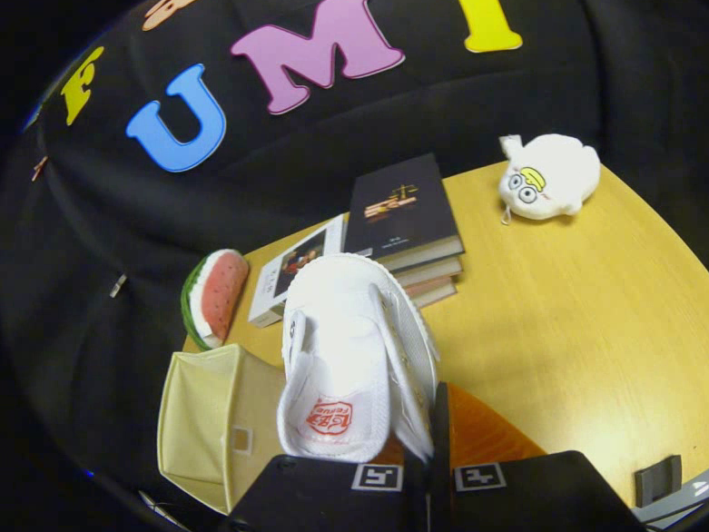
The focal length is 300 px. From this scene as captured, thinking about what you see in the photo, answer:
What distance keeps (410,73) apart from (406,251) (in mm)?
540

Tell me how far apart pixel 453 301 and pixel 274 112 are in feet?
2.164

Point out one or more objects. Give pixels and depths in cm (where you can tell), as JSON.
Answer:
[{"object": "watermelon-slice toy", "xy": [214, 295], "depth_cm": 65.1}, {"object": "wooden table", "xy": [612, 330], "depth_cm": 26.0}, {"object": "white plush toy", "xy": [550, 175], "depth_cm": 37.8}, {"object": "pale yellow storage box", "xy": [208, 425], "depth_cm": 39.7}, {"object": "white shoe", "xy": [353, 357]}]

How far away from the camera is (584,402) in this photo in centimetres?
22.7

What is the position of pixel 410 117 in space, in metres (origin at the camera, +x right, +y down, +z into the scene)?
(0.118, -0.428, 0.654)

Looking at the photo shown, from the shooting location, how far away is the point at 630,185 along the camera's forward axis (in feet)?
1.996

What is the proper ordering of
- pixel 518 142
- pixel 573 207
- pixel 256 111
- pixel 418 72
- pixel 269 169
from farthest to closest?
pixel 269 169 → pixel 256 111 → pixel 418 72 → pixel 518 142 → pixel 573 207

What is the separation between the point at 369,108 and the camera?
0.640m

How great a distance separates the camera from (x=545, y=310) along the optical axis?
1.103ft

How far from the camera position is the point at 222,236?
0.927 meters

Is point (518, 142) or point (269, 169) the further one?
point (269, 169)

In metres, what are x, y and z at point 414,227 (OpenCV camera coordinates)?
(0.081, -0.061, 0.399)

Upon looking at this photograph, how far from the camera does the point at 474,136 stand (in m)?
0.681

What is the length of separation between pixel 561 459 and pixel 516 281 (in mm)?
386

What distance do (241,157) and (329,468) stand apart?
84.1 centimetres

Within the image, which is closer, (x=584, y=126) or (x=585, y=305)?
(x=585, y=305)

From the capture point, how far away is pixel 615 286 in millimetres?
292

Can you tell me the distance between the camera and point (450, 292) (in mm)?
432
